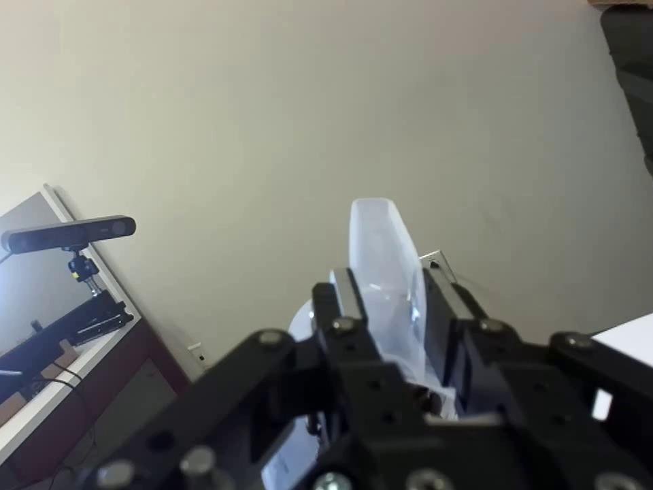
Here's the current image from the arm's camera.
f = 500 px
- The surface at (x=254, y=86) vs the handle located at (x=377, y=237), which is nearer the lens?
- the handle located at (x=377, y=237)
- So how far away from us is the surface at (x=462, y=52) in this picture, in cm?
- 140.2 cm
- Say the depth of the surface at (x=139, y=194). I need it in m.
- 1.728 m
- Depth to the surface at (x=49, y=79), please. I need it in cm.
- 161.5 cm
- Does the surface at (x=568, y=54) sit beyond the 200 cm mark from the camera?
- no
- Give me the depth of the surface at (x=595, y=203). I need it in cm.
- 149.9 cm
